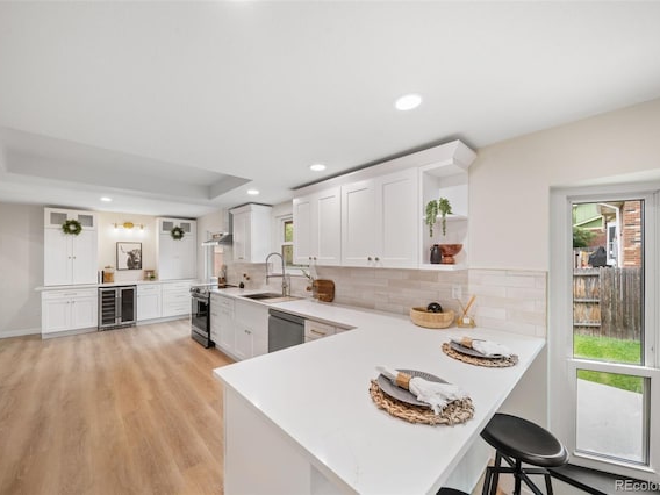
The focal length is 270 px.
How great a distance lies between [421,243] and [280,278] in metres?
2.59

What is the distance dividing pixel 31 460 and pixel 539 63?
12.8 ft

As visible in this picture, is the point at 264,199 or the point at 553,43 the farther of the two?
the point at 264,199

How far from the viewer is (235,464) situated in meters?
1.23

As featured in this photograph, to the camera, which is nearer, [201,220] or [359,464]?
[359,464]

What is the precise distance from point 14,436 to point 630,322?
4.56 m

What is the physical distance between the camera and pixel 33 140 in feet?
7.71

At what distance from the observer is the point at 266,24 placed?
1008 millimetres

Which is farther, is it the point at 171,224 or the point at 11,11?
the point at 171,224

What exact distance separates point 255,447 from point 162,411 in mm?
2014

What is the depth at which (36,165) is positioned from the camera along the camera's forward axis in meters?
2.77

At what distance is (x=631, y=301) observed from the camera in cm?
179

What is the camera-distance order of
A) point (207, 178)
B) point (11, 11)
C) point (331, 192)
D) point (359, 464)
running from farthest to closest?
point (207, 178), point (331, 192), point (11, 11), point (359, 464)

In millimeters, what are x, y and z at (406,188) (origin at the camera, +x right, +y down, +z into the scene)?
(620, -488, 2289)

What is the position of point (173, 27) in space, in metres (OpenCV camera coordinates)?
(-0.60, -0.84, 1.00)

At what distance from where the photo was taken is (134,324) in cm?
539

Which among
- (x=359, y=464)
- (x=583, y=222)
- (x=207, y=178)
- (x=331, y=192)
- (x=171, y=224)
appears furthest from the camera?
(x=171, y=224)

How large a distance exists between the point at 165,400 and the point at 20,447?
1.00m

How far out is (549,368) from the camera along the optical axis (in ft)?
6.16

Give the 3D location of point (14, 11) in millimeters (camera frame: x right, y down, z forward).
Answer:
(-1123, -838, 908)

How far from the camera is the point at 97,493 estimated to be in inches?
63.3

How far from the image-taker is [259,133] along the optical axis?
1.91m

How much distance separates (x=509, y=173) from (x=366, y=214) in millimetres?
1125
